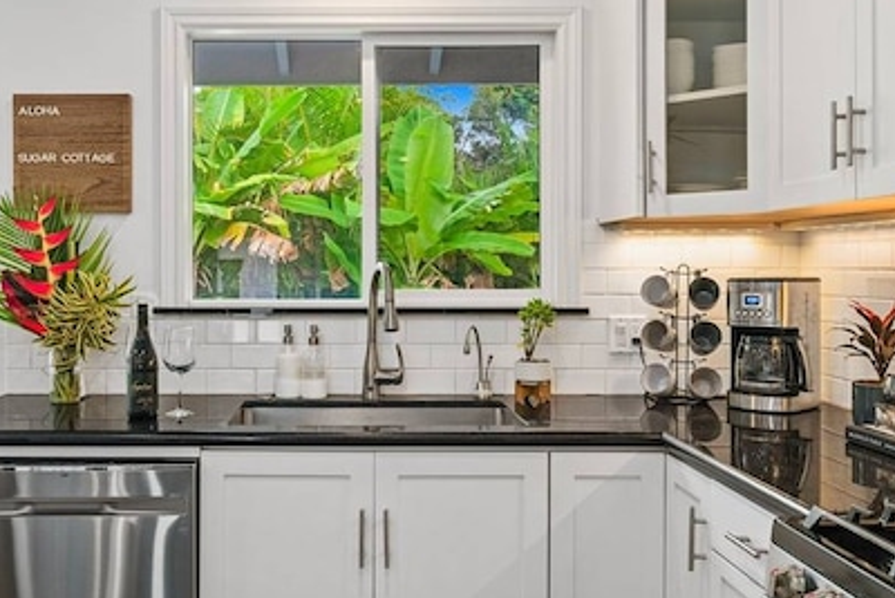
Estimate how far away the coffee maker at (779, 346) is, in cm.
268.8
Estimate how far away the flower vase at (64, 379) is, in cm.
289.6
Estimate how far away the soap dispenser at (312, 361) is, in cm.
294.3
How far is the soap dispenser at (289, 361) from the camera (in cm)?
294.1
